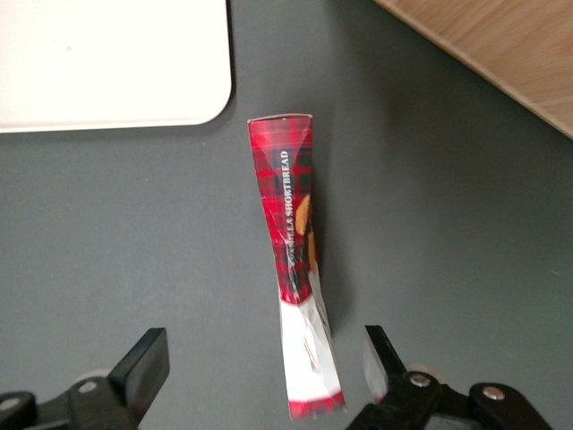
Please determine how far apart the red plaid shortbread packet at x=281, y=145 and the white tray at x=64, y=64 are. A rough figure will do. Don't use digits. twenty-two centimetres
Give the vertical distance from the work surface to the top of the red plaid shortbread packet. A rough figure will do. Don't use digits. eleven centimetres
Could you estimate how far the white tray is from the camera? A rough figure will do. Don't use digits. twenty-nine centimetres
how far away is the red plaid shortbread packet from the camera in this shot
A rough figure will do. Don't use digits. twenty-one centimetres
